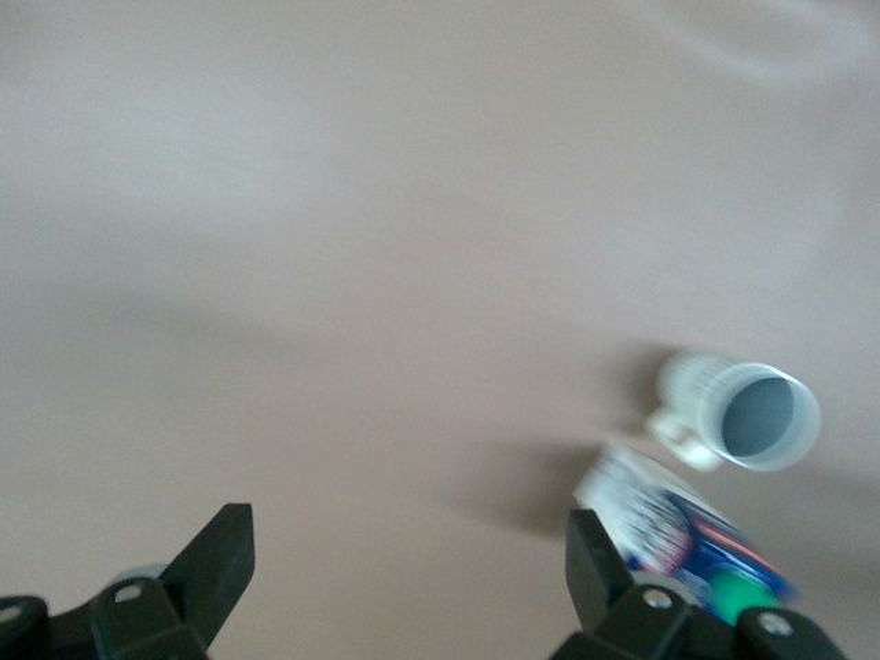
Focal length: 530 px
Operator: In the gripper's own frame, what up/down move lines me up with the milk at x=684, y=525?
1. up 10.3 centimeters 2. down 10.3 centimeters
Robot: 2
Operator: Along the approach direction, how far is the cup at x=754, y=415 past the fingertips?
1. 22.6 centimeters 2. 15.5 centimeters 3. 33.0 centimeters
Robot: 3
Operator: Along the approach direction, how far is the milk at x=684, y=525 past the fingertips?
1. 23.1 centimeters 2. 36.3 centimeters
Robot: 1
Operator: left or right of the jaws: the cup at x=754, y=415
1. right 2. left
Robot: 1
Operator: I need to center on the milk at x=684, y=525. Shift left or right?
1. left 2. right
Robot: 2
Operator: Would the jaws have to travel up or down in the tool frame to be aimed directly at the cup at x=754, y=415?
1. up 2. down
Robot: 2
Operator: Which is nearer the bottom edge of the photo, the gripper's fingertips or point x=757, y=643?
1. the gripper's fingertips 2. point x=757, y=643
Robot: 2
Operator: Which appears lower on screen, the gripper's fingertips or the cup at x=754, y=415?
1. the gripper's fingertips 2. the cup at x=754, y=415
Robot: 1
